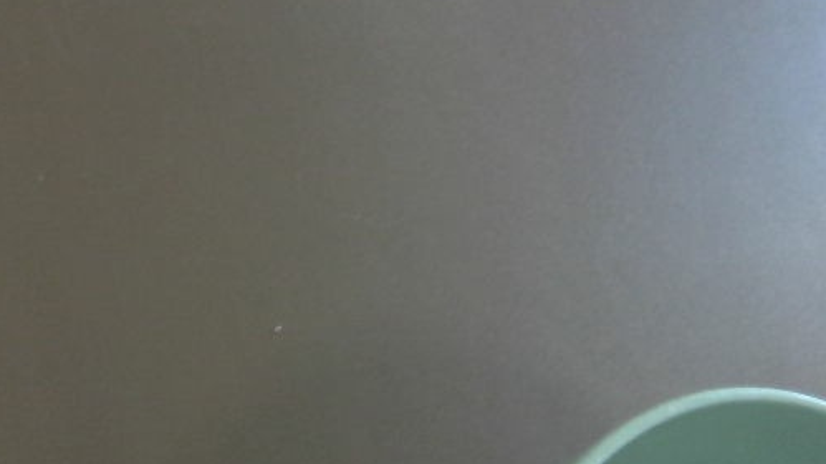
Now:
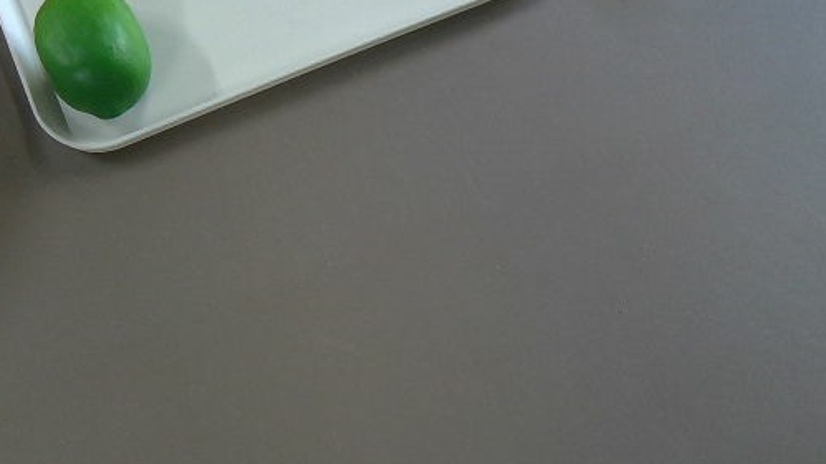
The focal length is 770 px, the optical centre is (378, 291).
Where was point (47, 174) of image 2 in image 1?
out of view
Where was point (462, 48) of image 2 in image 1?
out of view
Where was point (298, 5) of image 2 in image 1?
out of view
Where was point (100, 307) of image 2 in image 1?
out of view
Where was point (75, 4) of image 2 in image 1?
out of view
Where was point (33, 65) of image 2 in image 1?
out of view
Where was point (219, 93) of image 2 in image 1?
out of view
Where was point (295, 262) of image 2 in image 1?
out of view
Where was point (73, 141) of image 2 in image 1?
out of view
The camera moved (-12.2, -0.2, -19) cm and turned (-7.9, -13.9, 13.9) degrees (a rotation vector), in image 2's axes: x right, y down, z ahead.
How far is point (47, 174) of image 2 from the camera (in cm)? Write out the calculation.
Match in image 1: out of view, so can't triangulate
Depth ≈ 40.3 cm
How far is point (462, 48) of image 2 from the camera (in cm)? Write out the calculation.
Match in image 1: out of view, so can't triangulate
Depth ≈ 42.3 cm
